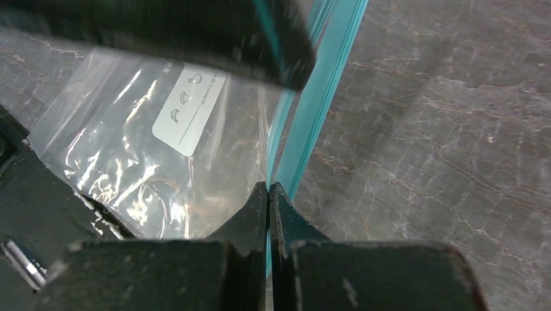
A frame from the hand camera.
distance camera pixel [505, 61]
Answer:
About 22.9 centimetres
Is pixel [159, 173] out past 10 centimetres from the camera? (yes/no)
Answer:
Yes
How far into the scene is pixel [5, 222], counting from the camera?
Answer:
About 23.5 centimetres
Depth reading at pixel [329, 145]?
Answer:
About 22.7 centimetres
I'm checking: pixel [402, 11] further than 20 centimetres from the camera? (yes/no)
Answer:
Yes
I'd like the distance from the camera to pixel [41, 221].
Answer:
About 23.3 centimetres
I'd like the distance from the camera to pixel [5, 112].
Answer:
About 26.5 centimetres
What's the 3D distance pixel [329, 145] to pixel [5, 112]?
Answer:
About 29.9 centimetres
